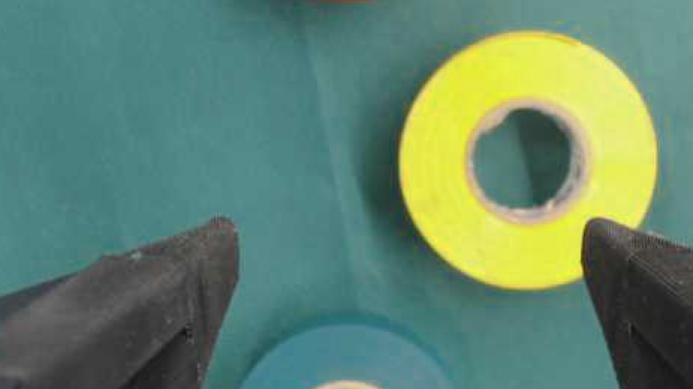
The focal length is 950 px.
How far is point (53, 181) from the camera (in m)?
0.295
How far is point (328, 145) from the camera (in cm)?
29.5
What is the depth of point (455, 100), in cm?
27.6
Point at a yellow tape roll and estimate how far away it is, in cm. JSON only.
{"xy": [524, 249], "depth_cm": 27.9}
